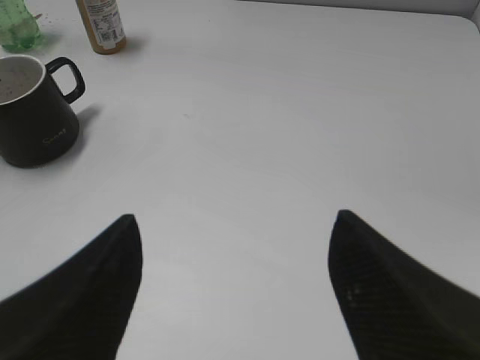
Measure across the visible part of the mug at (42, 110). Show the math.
True span ≈ 10.4 cm
Opposite edges: (42, 64), (42, 163)
Span in the image = 163 - 64 = 99 px
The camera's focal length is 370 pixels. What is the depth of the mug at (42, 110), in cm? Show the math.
Depth = focal length · true span / span in the image = 370 · 10.4 / 99 = 38.9 cm
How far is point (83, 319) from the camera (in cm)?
7.9
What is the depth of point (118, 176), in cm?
39.9
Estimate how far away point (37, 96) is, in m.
0.358
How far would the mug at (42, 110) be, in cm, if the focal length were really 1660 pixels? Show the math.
Depth = focal length · true span / span in the image = 1660 · 10.4 / 99 = 174.4 cm
